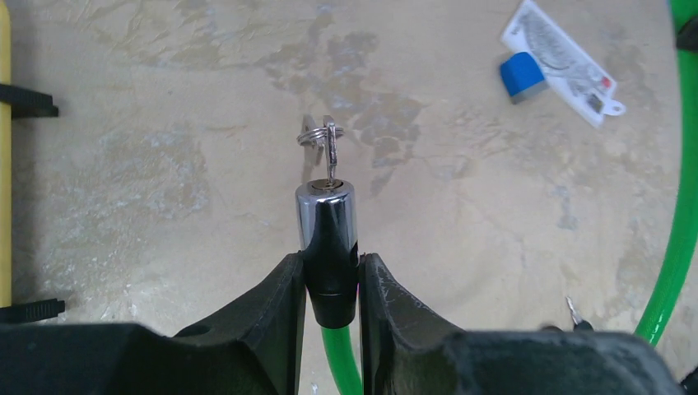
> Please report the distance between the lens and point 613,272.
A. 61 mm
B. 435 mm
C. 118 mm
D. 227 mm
B
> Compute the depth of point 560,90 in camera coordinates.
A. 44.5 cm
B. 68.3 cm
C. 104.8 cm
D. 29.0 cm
A
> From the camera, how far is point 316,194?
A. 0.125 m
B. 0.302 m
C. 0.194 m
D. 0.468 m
A
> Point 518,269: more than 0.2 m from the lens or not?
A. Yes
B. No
A
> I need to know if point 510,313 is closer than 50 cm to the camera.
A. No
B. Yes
B
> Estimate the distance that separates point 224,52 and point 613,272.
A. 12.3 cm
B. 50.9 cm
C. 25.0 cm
B
